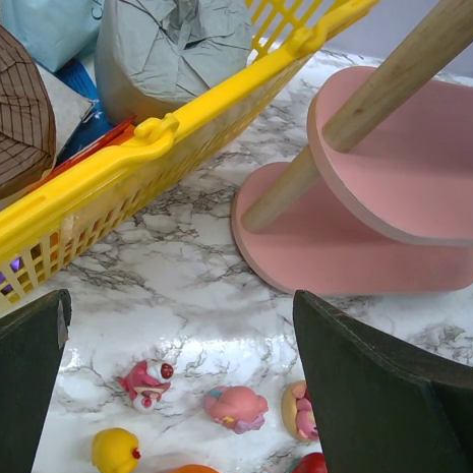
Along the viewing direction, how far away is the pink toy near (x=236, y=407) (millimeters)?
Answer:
364 mm.
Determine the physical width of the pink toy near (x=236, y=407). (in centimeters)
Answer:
4.1 cm.
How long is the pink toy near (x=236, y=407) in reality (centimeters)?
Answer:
5.9 cm.
